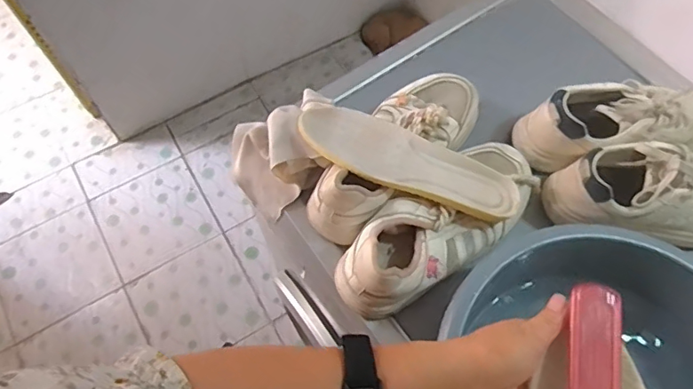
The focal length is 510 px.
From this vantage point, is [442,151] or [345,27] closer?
[442,151]

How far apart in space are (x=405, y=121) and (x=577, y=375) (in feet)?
1.04

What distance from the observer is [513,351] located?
1.234 ft

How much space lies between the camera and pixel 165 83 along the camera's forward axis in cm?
159.9

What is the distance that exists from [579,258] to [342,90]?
0.35 m

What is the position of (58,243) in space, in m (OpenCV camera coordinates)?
(-0.802, 0.137, 1.425)

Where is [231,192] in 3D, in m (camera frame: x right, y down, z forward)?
(-0.341, -0.007, 1.520)

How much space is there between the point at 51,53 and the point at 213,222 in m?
0.61

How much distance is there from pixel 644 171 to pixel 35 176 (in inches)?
60.88

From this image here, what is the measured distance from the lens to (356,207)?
52.7 centimetres

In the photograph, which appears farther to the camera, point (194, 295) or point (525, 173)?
point (194, 295)

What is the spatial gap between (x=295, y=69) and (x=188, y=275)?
2.410 feet

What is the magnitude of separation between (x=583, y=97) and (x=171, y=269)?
1156 mm

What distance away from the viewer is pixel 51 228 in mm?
1442

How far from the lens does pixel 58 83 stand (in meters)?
1.60

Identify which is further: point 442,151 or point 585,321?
point 442,151

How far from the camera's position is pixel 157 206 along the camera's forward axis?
1.47 meters

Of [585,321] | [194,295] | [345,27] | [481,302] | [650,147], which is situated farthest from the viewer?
[345,27]

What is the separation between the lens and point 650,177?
542 millimetres

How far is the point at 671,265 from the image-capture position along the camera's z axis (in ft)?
1.54

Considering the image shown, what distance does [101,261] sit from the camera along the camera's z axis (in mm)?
1414

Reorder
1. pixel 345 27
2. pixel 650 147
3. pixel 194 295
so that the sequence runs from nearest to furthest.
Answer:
1. pixel 650 147
2. pixel 194 295
3. pixel 345 27

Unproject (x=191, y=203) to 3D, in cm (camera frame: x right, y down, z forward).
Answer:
(-44.9, 2.7, 148.4)
